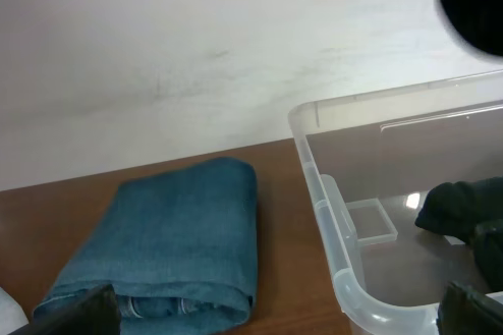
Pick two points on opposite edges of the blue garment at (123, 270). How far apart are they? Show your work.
Real size ≈ 19.1 cm
Opposite edges: (51, 289), (255, 236)
Size in pixels = √((255 − 51)² + (289 − 236)²) = 211 px
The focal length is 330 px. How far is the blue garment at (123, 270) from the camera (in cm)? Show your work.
Depth = focal length × real size ÷ size in pixels = 330 × 19.1 ÷ 211 = 29.9 cm
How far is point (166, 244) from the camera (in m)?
0.322
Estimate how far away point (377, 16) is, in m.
0.539
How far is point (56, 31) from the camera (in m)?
0.517
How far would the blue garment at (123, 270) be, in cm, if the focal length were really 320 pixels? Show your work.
Depth = focal length × real size ÷ size in pixels = 320 × 19.1 ÷ 211 = 29.0 cm
